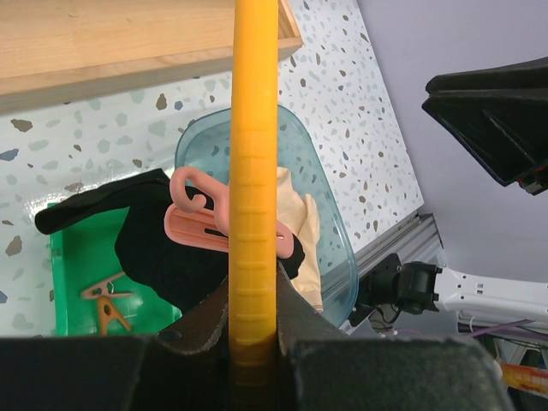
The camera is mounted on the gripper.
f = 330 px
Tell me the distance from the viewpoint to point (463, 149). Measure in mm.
755
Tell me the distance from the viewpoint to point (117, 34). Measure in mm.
456
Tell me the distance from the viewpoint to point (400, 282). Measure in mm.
600
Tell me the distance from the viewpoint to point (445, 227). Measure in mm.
852
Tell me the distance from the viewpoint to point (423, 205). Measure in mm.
868
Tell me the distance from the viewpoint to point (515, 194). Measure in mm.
706
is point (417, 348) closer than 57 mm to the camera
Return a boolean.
True
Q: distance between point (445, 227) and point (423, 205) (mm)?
78
